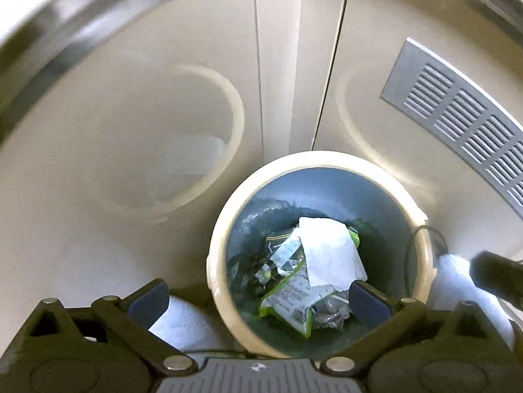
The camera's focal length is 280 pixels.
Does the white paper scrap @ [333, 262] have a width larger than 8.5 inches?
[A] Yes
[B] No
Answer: B
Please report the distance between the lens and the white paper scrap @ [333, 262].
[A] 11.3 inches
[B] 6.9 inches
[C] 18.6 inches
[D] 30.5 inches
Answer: C
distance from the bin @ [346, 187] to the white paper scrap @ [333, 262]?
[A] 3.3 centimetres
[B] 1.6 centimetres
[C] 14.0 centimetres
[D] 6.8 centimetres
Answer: C
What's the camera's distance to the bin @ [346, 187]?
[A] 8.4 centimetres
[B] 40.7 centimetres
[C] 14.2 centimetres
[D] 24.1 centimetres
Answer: B
